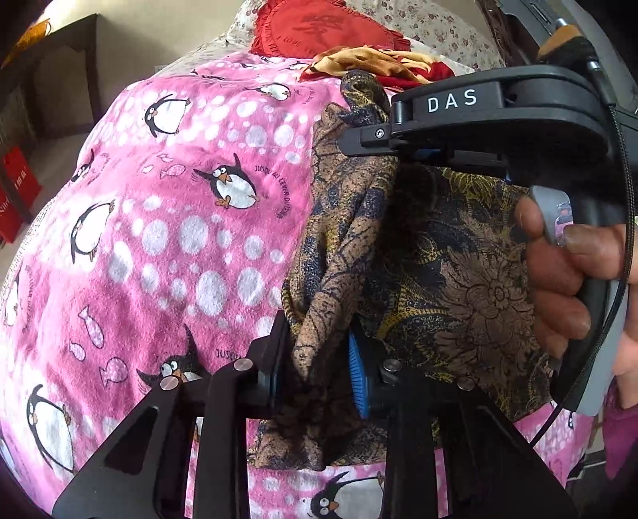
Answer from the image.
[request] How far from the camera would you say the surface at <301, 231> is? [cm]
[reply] About 16.7 centimeters from the camera.
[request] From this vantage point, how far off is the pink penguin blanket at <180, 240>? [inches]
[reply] The pink penguin blanket at <180, 240> sits about 5.2 inches away.
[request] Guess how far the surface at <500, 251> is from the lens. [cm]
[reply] It's 19.4 centimeters away.
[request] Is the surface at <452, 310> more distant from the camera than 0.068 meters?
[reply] yes
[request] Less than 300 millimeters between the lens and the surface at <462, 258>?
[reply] yes
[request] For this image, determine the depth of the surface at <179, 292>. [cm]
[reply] That's 12.4 centimeters.
